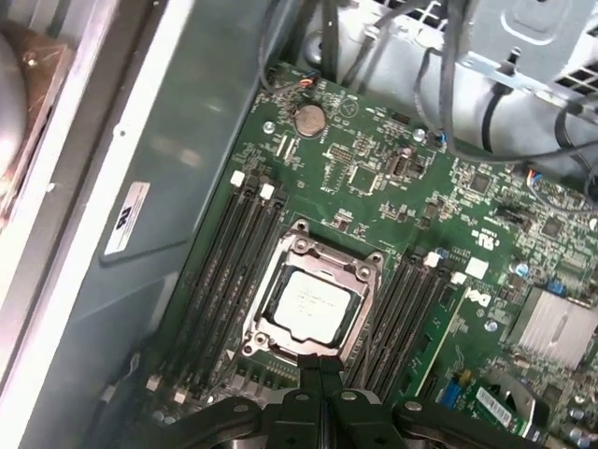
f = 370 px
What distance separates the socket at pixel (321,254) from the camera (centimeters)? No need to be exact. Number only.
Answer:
25
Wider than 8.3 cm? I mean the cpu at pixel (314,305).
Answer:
no
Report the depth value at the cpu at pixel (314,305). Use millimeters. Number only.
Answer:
252
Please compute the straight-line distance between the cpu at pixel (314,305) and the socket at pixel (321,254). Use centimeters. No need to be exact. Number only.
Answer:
3
